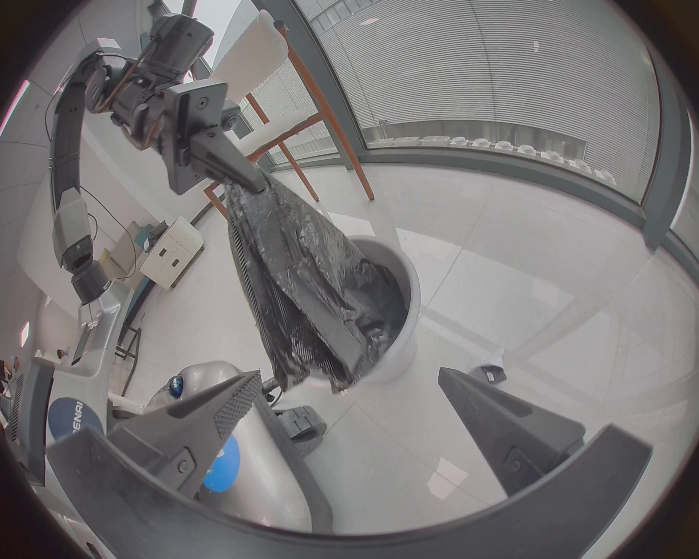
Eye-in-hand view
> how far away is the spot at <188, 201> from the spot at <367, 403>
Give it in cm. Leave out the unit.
341.0
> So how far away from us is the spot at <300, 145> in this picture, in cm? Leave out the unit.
132.6
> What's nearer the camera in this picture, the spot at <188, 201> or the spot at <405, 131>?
spot at <405, 131>
